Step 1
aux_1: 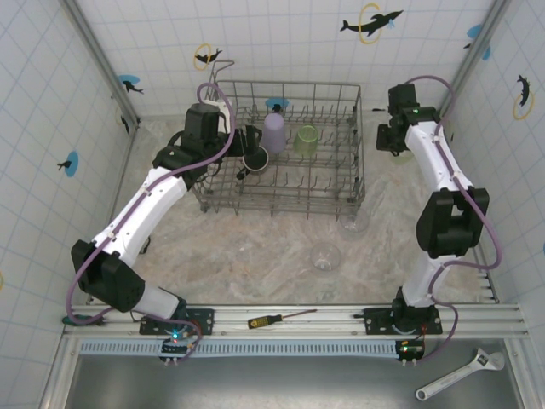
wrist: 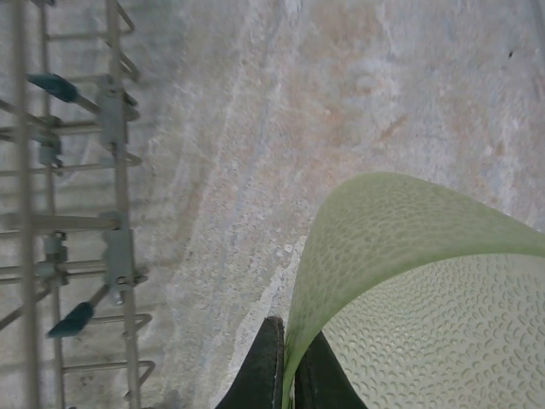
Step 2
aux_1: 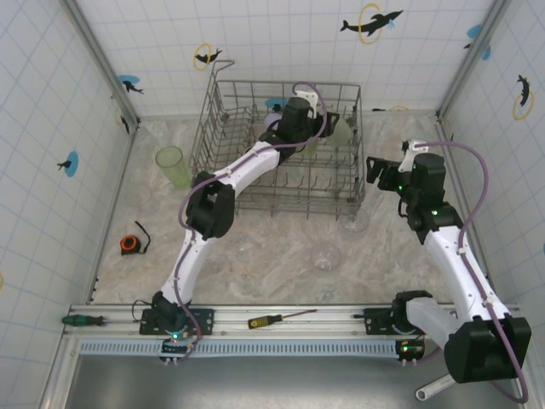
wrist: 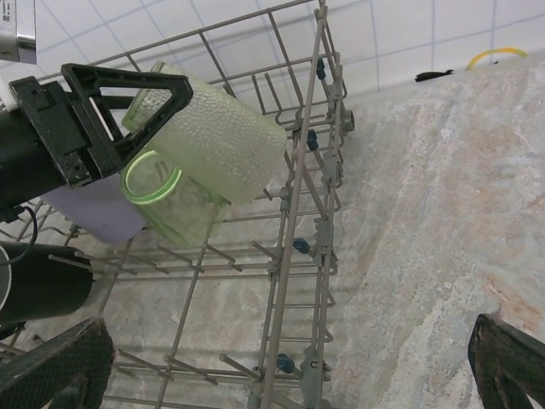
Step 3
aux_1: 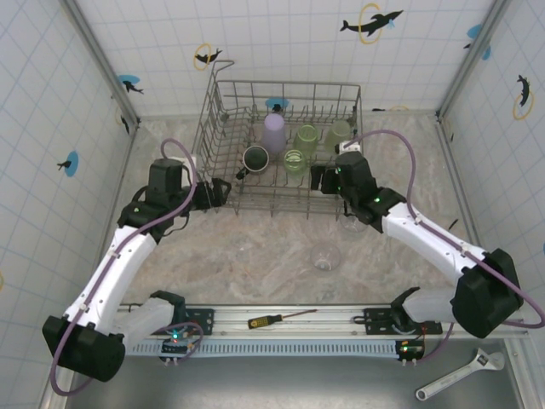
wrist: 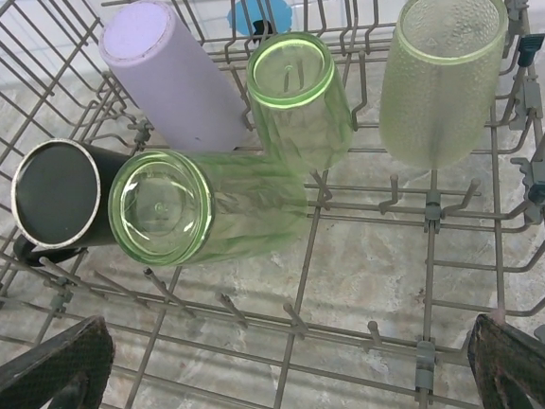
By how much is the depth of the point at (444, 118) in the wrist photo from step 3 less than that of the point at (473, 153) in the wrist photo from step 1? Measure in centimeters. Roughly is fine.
5 cm.
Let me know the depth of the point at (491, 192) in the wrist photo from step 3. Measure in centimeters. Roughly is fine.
31 cm.
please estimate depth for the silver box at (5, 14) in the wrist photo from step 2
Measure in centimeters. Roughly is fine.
21 cm.
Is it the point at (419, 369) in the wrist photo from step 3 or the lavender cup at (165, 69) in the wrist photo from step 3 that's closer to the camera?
The point at (419, 369) in the wrist photo from step 3.
